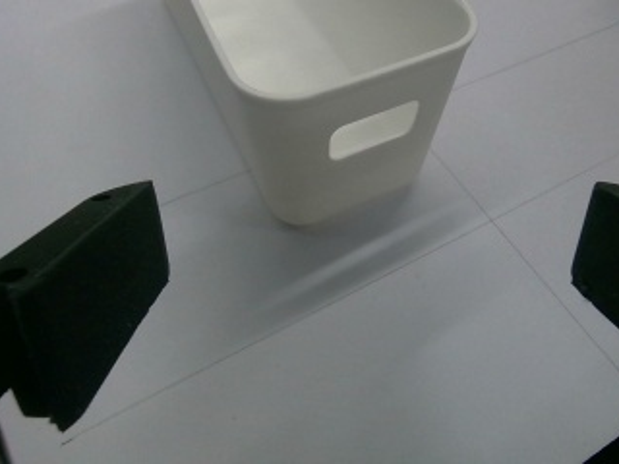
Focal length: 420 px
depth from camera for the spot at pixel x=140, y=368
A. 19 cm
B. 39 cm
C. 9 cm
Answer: A. 19 cm
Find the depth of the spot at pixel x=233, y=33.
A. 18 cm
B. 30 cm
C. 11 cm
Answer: B. 30 cm
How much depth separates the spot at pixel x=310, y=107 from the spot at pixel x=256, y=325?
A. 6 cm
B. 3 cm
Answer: A. 6 cm
